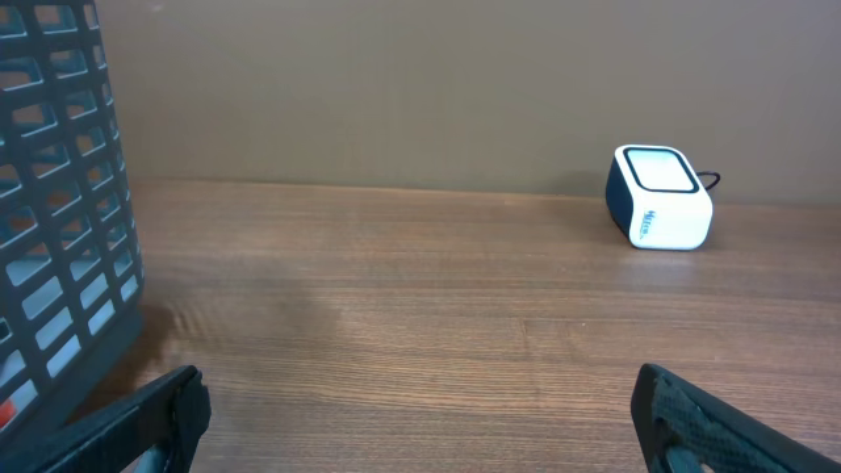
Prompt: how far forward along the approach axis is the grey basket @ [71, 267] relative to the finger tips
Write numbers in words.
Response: six inches

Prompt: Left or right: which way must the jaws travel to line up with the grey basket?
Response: left

